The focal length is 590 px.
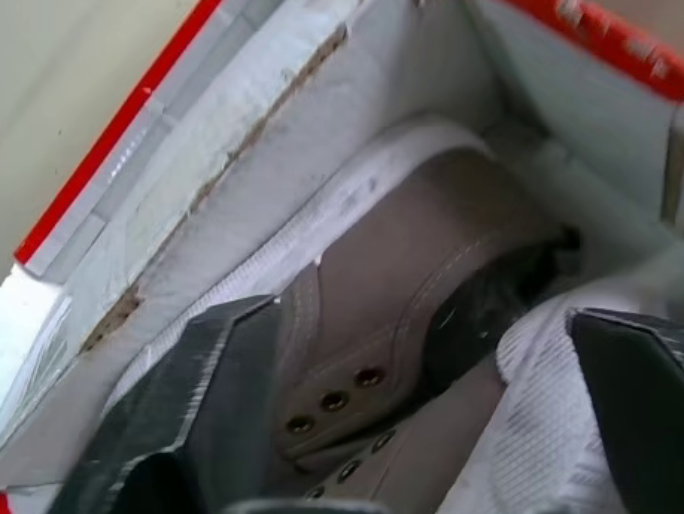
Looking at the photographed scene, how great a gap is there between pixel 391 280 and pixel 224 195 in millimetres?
48

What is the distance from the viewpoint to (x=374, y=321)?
15.7cm

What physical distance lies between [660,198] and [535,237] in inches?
1.69

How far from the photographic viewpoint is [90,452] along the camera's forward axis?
6.2 centimetres

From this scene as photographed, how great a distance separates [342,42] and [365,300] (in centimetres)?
6.5

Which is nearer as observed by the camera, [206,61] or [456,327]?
[456,327]

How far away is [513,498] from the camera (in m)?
0.099

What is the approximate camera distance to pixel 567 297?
131 millimetres

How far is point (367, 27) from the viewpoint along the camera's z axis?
146mm

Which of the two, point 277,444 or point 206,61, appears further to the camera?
point 206,61

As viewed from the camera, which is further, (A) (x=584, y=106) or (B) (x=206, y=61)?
(B) (x=206, y=61)

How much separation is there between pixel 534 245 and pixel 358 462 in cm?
7.6

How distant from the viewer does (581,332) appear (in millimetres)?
95

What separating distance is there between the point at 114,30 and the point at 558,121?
0.271m

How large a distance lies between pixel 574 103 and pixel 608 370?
9.4 centimetres

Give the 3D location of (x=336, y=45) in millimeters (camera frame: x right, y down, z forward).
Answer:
(-1, -51, 146)

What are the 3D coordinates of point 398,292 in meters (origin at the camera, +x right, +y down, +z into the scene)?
(0.015, 0.010, 0.155)

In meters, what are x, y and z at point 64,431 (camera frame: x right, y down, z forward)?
(-0.078, 0.049, 0.167)

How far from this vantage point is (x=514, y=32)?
0.148 metres

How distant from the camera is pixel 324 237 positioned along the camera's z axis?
16.3cm

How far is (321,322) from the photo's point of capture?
6.19 inches
